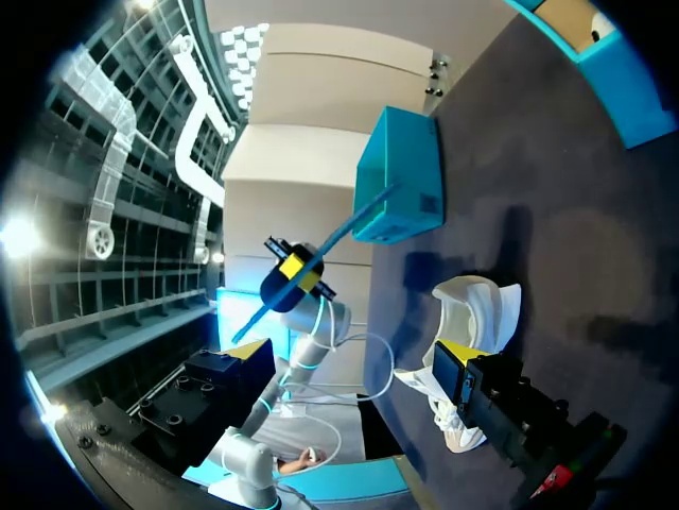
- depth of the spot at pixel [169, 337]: 3.79 m
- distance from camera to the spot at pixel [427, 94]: 1.79 m
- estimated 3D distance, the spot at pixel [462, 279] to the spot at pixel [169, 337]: 6.09 m
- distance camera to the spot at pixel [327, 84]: 1.64 m
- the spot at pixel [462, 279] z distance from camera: 0.26 m
